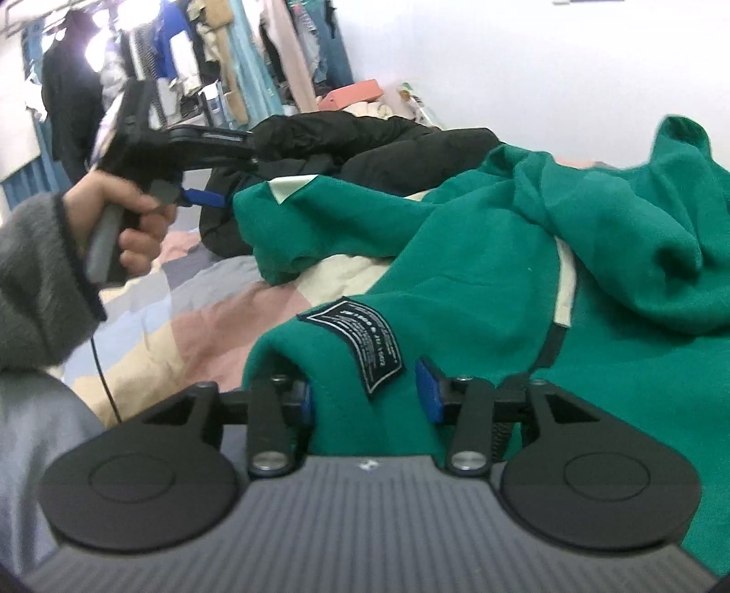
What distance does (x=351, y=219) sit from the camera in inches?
16.45

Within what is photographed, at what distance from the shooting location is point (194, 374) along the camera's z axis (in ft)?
1.116

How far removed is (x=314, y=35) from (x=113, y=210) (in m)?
1.630

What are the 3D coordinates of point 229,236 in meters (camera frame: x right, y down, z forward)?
(-0.267, -0.090, 0.614)

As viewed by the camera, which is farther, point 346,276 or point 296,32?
point 296,32

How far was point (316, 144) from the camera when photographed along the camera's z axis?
27.34 inches

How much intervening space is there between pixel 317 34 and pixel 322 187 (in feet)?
4.985

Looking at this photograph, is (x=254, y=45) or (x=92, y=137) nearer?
(x=92, y=137)

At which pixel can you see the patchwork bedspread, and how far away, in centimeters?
(183, 315), 43.6 centimeters

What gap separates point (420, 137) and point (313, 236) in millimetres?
337

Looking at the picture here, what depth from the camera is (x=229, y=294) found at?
1.527 ft

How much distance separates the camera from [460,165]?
58.8 cm

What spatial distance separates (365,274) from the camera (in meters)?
0.440

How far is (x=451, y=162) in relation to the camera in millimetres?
587

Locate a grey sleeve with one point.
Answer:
(37, 274)

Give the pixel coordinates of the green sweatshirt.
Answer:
(456, 274)

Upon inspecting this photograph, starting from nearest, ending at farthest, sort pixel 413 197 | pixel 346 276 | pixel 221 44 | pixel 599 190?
1. pixel 599 190
2. pixel 346 276
3. pixel 413 197
4. pixel 221 44

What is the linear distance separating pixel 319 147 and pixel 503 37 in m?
1.226

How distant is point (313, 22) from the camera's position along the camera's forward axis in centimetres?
135.1

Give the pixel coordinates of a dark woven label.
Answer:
[361, 340]

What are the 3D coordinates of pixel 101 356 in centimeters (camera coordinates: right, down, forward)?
(-40.8, 11.2, 39.1)
